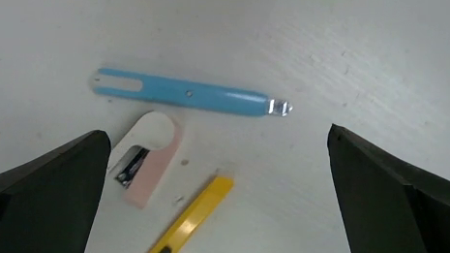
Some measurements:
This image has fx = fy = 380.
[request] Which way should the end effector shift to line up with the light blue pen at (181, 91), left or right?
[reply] left
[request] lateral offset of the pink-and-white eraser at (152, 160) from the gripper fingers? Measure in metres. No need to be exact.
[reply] left: 0.05m
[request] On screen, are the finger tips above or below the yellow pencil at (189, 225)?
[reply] above
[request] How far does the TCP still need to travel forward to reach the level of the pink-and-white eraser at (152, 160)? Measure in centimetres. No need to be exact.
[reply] 5cm
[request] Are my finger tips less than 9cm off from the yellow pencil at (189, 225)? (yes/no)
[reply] no
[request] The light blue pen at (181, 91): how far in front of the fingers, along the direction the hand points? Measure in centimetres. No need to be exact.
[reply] 9cm
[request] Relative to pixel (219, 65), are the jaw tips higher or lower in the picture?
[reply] lower
